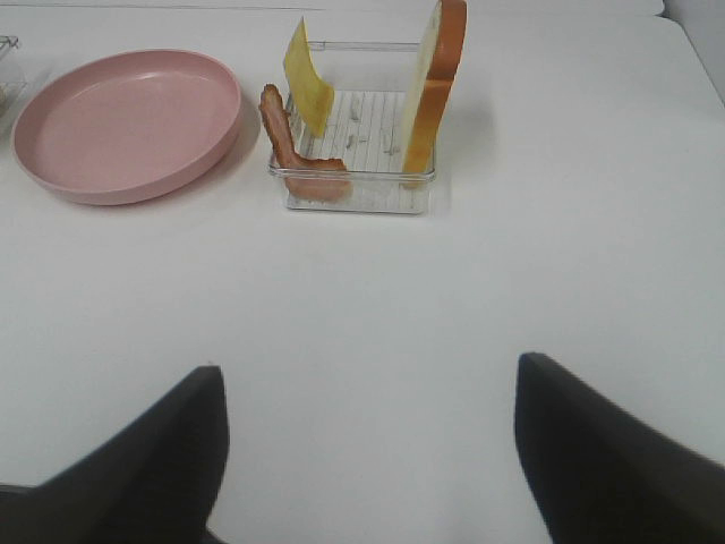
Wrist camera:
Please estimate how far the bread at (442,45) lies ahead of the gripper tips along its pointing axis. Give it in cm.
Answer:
Around 32.4 centimetres forward.
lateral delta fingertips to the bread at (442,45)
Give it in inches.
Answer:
Around 2.5 inches to the right.
